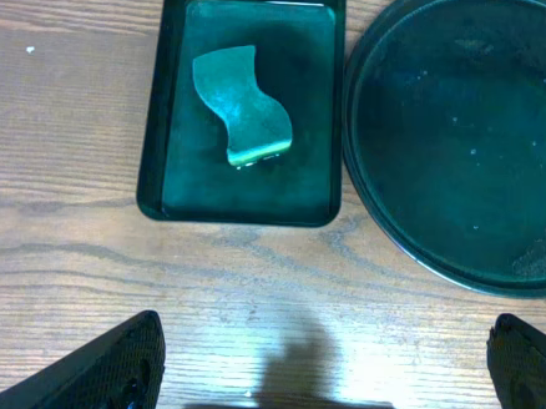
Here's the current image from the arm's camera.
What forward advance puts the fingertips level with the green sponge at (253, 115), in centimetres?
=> 31.5 centimetres.
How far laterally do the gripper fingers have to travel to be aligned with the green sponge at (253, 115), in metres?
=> 0.071 metres left.
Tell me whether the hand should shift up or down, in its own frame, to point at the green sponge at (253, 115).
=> Down.
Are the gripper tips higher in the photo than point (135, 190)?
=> No.
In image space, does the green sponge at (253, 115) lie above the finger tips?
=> Yes.
